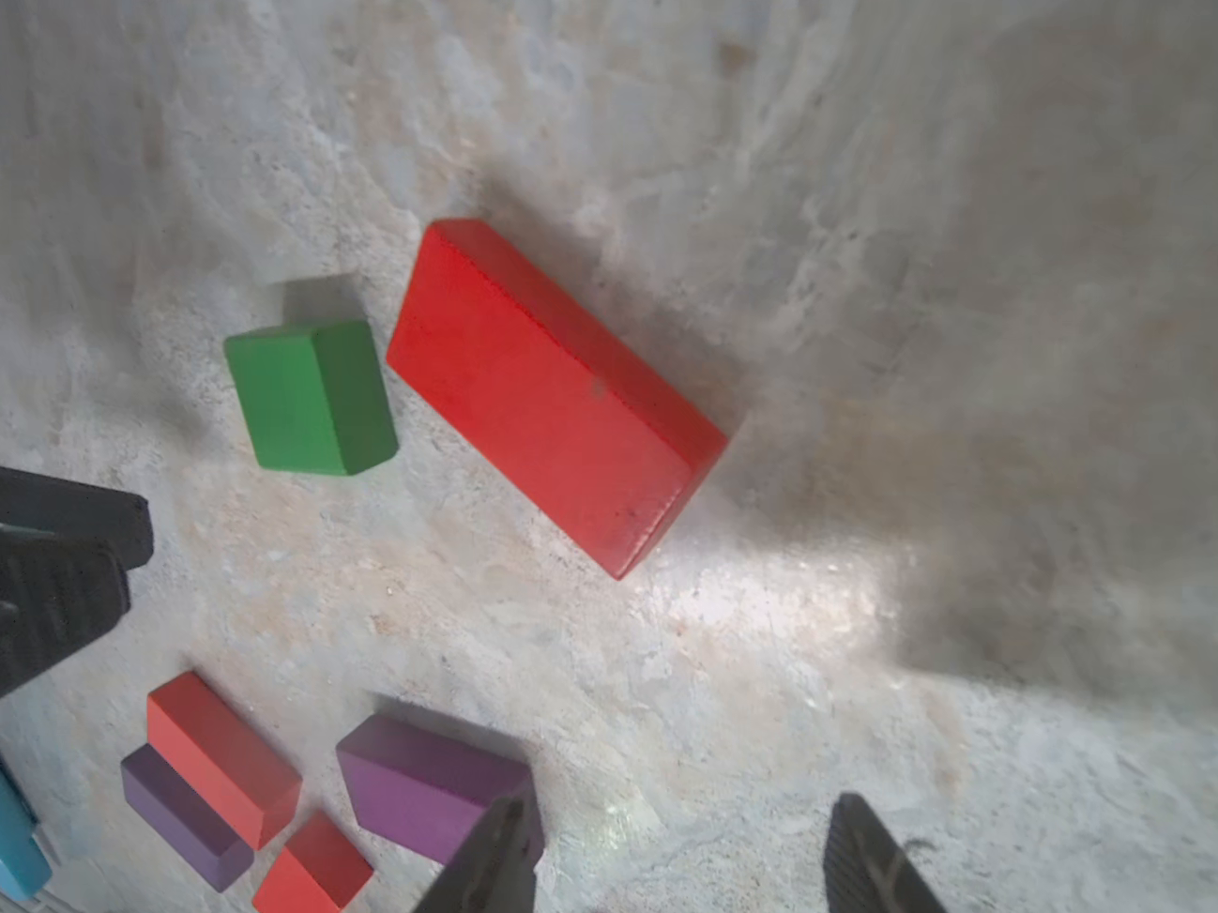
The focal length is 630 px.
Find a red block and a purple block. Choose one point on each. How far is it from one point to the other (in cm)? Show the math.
Red block: at (510, 359), depth ≈ 10.9 cm
Purple block: at (160, 793), depth ≈ 26.2 cm
Gap across the image ≈ 23.7 cm
Depth gap = 26.2 - 10.9 = 15.3 cm
Distance = sqrt(gap across the image^2 + depth gap^2) = sqrt(23.7^2 + 15.3^2) = 28.2 cm
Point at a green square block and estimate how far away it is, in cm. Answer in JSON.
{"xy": [304, 371], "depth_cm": 13.3}
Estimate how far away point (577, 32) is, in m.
0.10
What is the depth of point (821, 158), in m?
0.09
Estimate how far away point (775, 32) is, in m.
0.09
